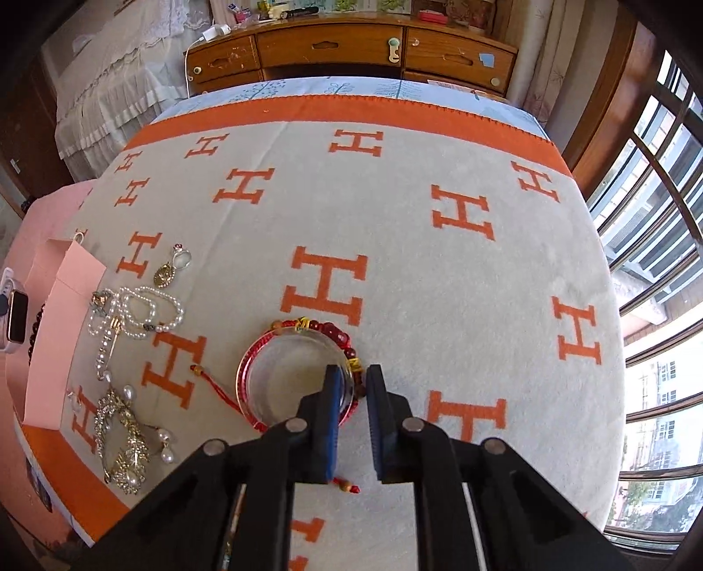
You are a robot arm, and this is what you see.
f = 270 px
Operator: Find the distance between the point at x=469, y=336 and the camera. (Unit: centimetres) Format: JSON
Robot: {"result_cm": 13.9}
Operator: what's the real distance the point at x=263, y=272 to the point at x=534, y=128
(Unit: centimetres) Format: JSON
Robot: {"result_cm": 38.7}
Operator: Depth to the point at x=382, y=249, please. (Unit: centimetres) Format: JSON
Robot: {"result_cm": 16.3}
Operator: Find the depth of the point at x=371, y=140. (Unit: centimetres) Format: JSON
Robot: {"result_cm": 21.4}
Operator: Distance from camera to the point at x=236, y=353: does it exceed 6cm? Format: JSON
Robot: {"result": true}
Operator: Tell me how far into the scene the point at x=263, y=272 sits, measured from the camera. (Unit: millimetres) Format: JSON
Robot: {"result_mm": 159}
